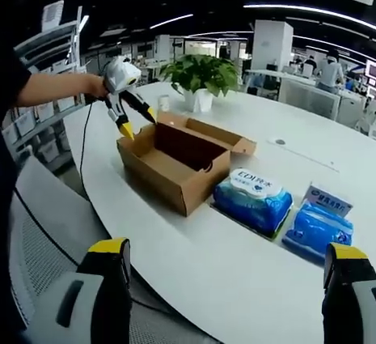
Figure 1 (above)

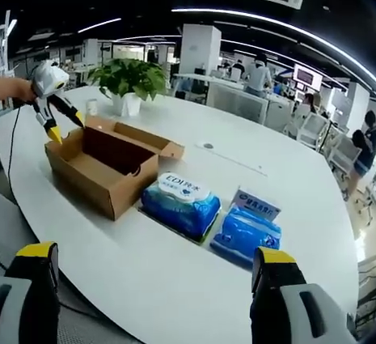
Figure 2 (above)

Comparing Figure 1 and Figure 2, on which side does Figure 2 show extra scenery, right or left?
Right
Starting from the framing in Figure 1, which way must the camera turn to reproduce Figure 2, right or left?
Right
